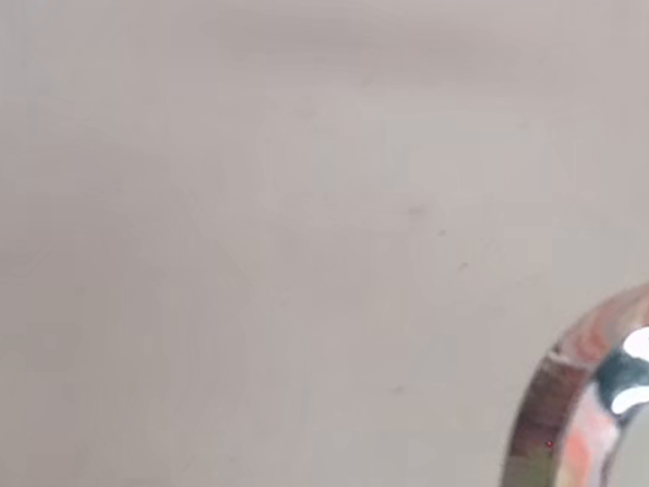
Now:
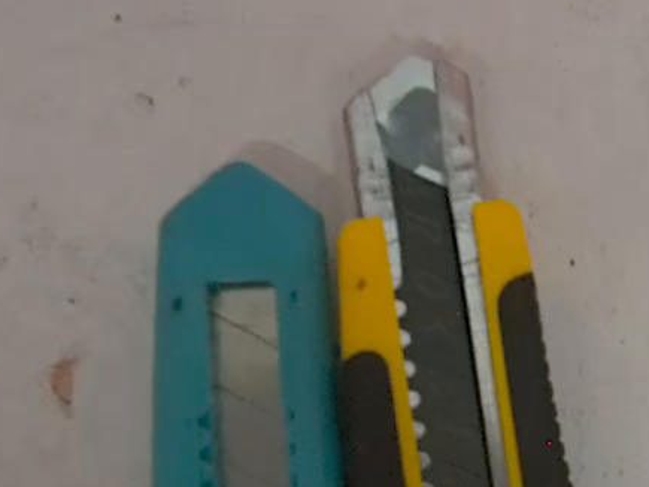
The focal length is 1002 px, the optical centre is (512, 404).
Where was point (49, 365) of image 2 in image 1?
out of view
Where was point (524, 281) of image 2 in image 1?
out of view
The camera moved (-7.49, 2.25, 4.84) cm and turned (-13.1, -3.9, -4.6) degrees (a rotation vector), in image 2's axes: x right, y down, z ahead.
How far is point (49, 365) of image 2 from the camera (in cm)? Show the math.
Match in image 1: out of view, so can't triangulate
Estimated depth ≈ 15.0 cm
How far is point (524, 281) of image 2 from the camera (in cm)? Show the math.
Match in image 1: out of view, so can't triangulate
Estimated depth ≈ 14.8 cm
